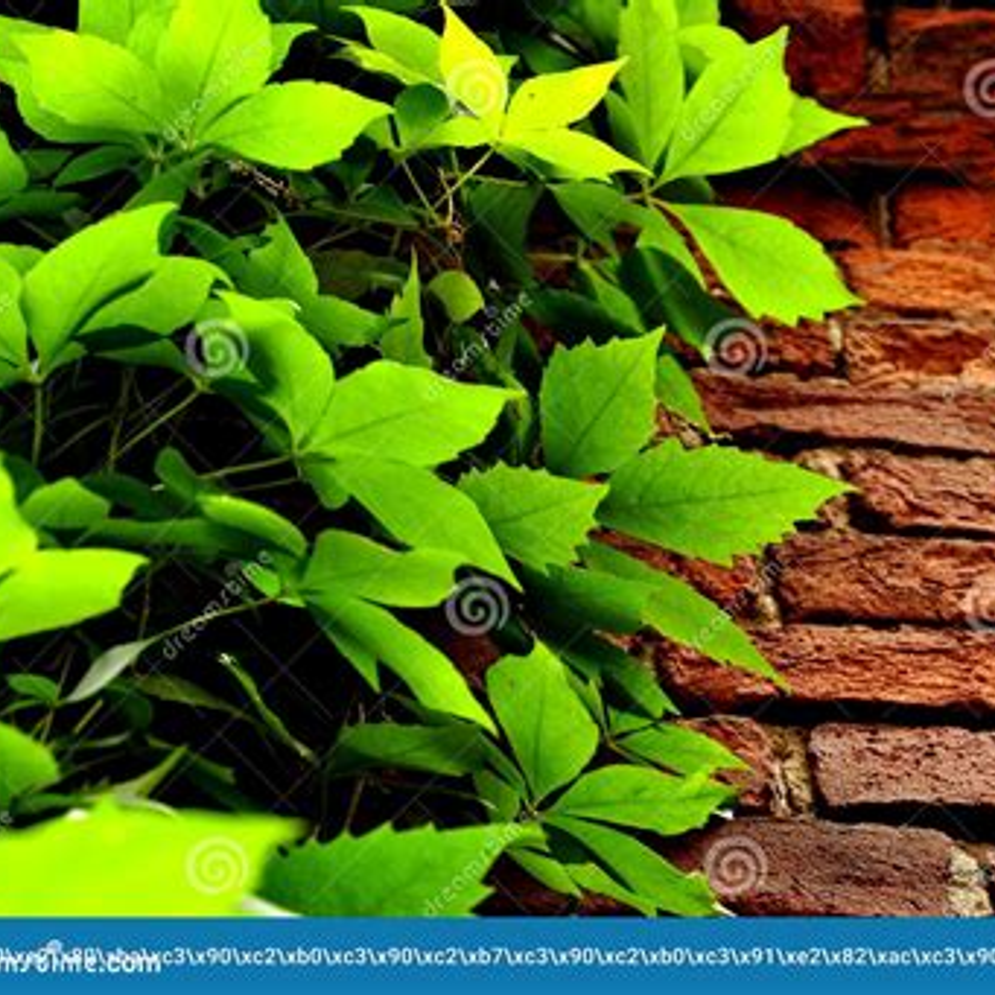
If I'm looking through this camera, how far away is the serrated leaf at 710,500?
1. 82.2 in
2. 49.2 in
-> 2. 49.2 in
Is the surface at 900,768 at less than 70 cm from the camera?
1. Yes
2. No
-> 2. No
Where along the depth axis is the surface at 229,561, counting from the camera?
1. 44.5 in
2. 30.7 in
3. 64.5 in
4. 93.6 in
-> 1. 44.5 in
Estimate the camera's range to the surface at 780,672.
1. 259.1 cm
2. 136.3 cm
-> 2. 136.3 cm
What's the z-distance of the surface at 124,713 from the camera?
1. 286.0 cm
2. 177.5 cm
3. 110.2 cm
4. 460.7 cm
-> 3. 110.2 cm
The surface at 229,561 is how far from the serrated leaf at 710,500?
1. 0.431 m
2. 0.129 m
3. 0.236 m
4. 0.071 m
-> 3. 0.236 m
